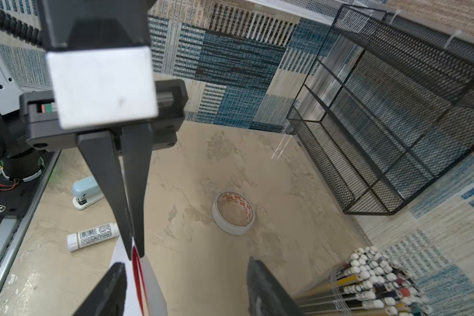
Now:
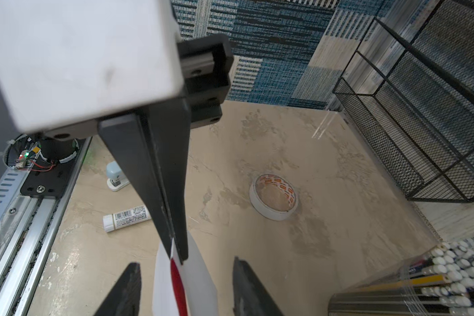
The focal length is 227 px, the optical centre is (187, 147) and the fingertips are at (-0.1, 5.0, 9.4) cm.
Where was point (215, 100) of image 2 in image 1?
[172, 127]
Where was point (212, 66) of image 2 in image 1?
[171, 102]
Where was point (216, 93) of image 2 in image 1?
[173, 123]
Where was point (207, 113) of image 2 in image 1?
[165, 137]
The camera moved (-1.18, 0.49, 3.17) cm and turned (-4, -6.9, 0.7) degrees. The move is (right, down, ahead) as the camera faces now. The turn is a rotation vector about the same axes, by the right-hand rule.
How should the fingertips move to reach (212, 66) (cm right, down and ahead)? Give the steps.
In image 1: (171, 102)
Lens distortion: small, but non-square pixels can throw off triangulation
Estimated depth ≈ 12.3 cm
Right of the camera ≈ 1.4 cm
Down from the camera ≈ -4.1 cm
From the fingertips = (right, down, depth) − fingertips = (1.4, -4.1, 12.3) − (-0.1, 5.0, 9.4) = (1.5, -9.1, 2.9) cm
Is that point where the fingertips would close? no
